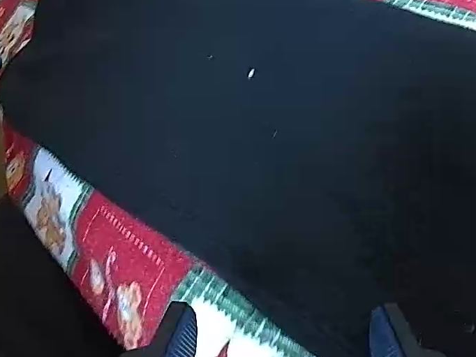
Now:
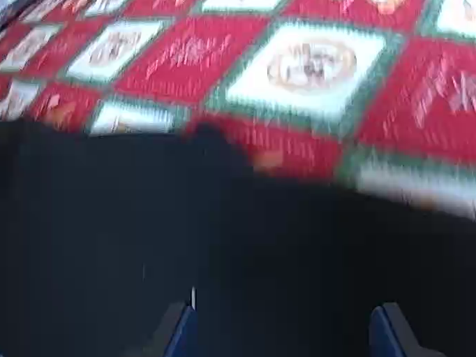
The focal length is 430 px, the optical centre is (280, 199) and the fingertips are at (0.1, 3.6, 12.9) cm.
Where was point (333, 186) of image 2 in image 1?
[377, 1]
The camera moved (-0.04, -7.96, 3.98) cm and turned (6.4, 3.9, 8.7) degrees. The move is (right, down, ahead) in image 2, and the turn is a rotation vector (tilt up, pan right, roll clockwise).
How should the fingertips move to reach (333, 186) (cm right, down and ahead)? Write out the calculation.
Same point in image 1: (377, 1)
Lens distortion: too large to triangulate
Depth ≈ 17.8 cm
Right of the camera = (x - centre x) × depth / focal length = (333 - 280) × 17.8 / 430 = 2.2 cm
Down from the camera = (y - centre y) × depth / focal length = (186 - 199) × 17.8 / 430 = -0.5 cm
From the fingertips = (right, down, depth) - fingertips = (2.2, -0.5, 17.8) - (0.1, 3.6, 12.9) = (2.1, -4.1, 4.9) cm
Is that point where the fingertips would close? no
